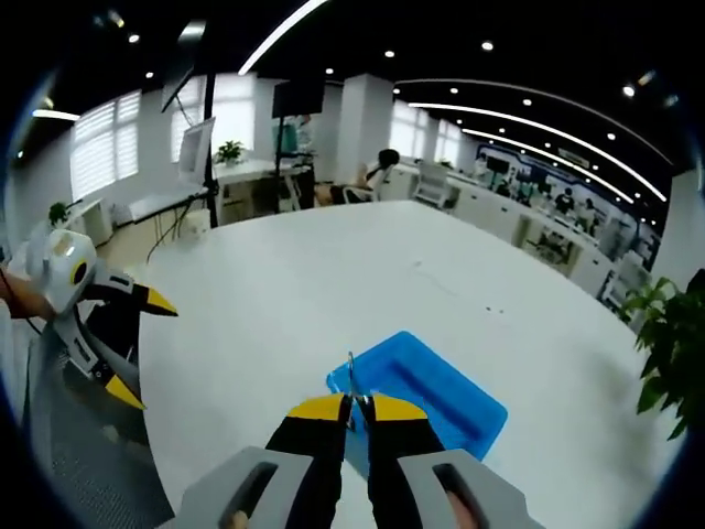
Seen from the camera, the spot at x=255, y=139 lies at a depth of 348.3 cm.
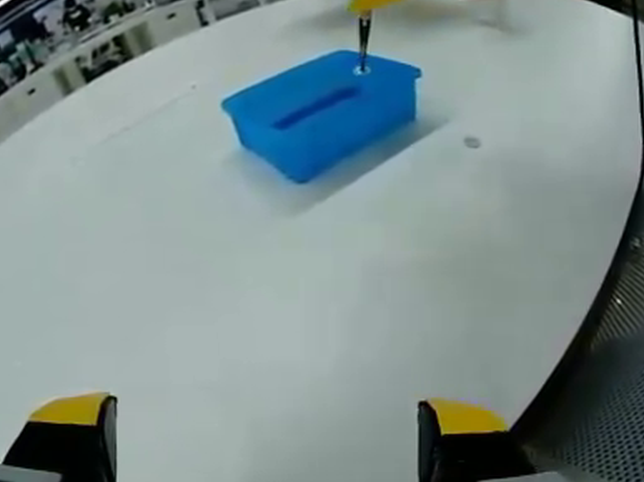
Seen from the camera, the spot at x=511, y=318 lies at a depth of 18.5 cm.
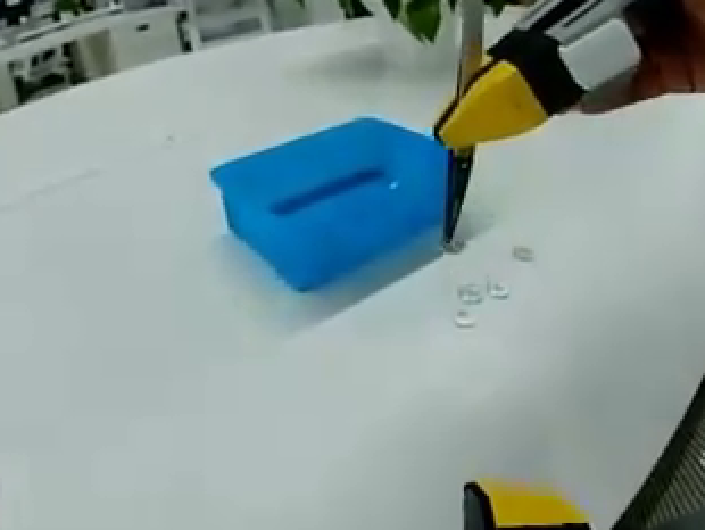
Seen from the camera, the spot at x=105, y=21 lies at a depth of 213.6 cm.
